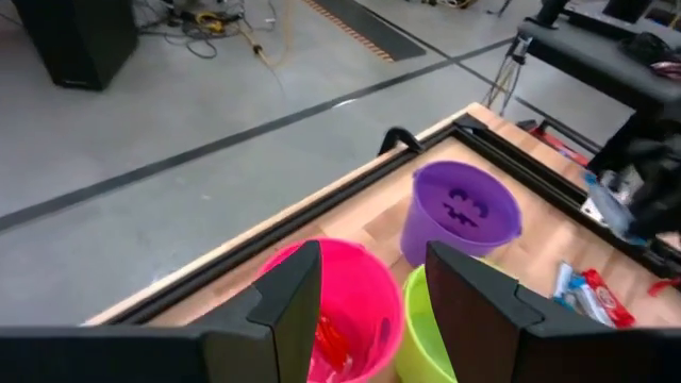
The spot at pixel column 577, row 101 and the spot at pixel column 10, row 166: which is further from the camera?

The spot at pixel column 577, row 101

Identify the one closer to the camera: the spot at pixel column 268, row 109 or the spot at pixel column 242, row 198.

The spot at pixel column 242, row 198

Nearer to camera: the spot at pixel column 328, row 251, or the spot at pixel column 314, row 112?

The spot at pixel column 328, row 251

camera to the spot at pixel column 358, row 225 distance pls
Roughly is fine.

0.5 m

